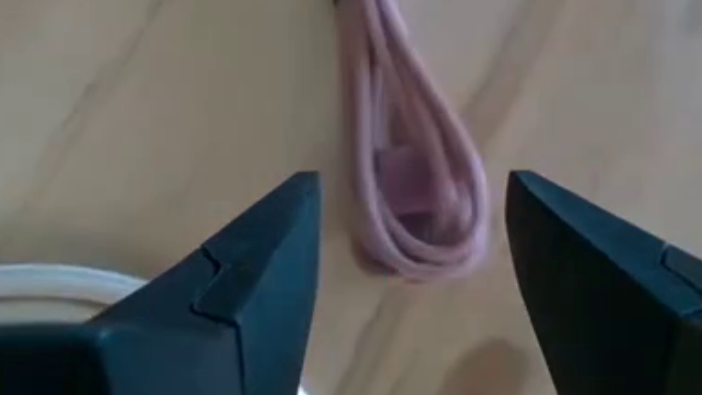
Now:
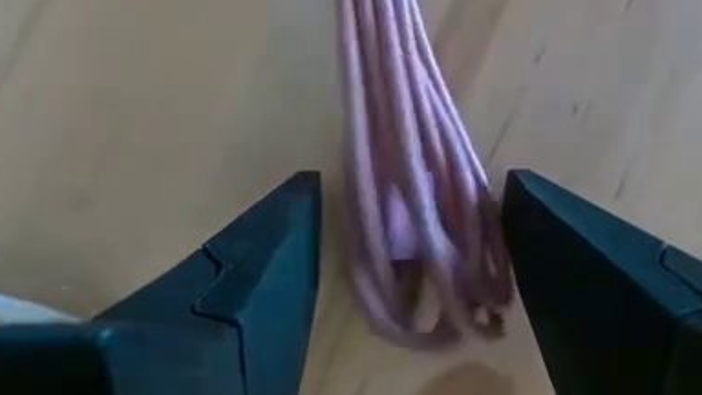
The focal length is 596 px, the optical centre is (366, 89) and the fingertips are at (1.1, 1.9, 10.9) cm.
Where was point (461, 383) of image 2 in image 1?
[488, 360]
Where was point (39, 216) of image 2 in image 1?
[135, 205]
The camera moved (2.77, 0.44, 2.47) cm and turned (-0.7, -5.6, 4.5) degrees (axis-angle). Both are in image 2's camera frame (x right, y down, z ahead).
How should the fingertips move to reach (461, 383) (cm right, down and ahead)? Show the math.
In image 1: (488, 360)
Lens distortion: small
Corrected for the turn = (488, 360) rotated by (0.7, 5.6, -4.5) degrees = (571, 346)
Parallax in x = 571 - 461 = 110 px
Pixels from centre = 571 - 366 = 205 px
Depth = (focal length * move right - pixels from centre * move ahead) / parallax = (596 * 2.77 - 205 * 2.47) / 110 = (1650.92 - 506.35) / 110 = 1144.57 / 110 = 10.4 cm
Right of the camera = (x - centre x) * depth / focal length = (461 - 366) * 10.4 / 596 = 1.7 cm
Down from the camera = (y - centre y) * depth / focal length = (383 - 89) * 10.4 / 596 = 5.1 cm
From the fingertips = (right, down, depth) - fingertips = (1.7, 5.1, 10.4) - (1.1, 1.9, 10.9) = (0.6, 3.2, -0.5) cm
Between the fingers? no
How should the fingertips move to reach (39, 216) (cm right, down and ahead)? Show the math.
In image 1: (135, 205)
Lens distortion: small
Corrected for the turn = (135, 205) rotated by (0.7, 5.6, -4.5) degrees = (209, 209)
Parallax in x = 209 - 39 = 170 px
Pixels from centre = 209 - 366 = -157 px
Depth = (focal length * move right - pixels from centre * move ahead) / parallax = (596 * 2.77 - (-157) * 2.47) / 170 = (1650.92 - (-387.79)) / 170 = 2038.71 / 170 = 12.0 cm
Right of the camera = (x - centre x) * depth / focal length = (39 - 366) * 12.0 / 596 = -6.6 cm
Down from the camera = (y - centre y) * depth / focal length = (216 - 89) * 12.0 / 596 = 2.6 cm
From the fingertips = (right, down, depth) - fingertips = (-6.6, 2.6, 12.0) - (1.1, 1.9, 10.9) = (-7.7, 0.7, 1.1) cm
Between the fingers? no
